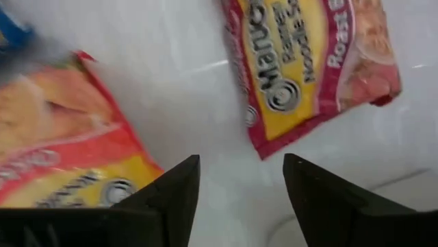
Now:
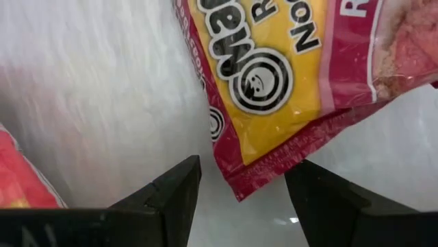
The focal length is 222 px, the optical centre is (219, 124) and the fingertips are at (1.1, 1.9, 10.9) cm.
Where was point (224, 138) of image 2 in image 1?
[257, 124]
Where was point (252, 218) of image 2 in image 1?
[268, 171]
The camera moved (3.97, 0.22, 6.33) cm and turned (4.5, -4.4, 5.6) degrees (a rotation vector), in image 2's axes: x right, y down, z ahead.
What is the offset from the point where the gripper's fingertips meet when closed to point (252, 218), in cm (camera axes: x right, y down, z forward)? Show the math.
Same point in image 1: (268, 171)
Lens distortion: small
Corrected for the turn = (268, 171) rotated by (-4.5, 4.4, -5.6) degrees = (293, 185)
Parallax in x = 293 - 252 = 41 px
Pixels from centre = 293 - 219 = 74 px
Depth = (focal length * move right - pixels from centre * move ahead) / parallax = (222 * 3.97 - 74 * 6.33) / 41 = (881.34 - 468.42) / 41 = 412.92 / 41 = 10.1 cm
Right of the camera = (x - centre x) * depth / focal length = (252 - 219) * 10.1 / 222 = 1.5 cm
Down from the camera = (y - centre y) * depth / focal length = (218 - 124) * 10.1 / 222 = 4.3 cm
From the fingertips = (right, down, depth) - fingertips = (1.5, 4.3, 10.1) - (1.1, 1.9, 10.9) = (0.4, 2.4, -0.8) cm
Between the fingers? no
